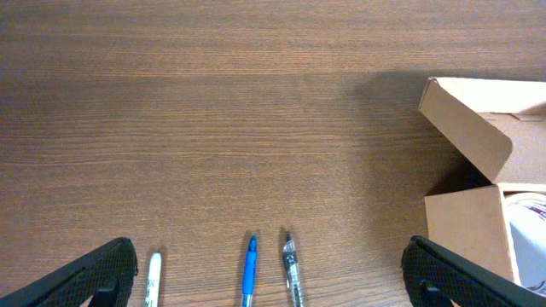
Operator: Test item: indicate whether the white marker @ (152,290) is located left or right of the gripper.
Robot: left
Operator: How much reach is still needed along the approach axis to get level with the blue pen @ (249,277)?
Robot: approx. 12.5 cm
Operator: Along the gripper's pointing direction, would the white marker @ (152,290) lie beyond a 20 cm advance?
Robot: nope
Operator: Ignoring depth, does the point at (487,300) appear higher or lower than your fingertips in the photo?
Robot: lower
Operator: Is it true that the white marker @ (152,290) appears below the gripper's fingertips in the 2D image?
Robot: yep
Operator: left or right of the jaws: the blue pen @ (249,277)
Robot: left
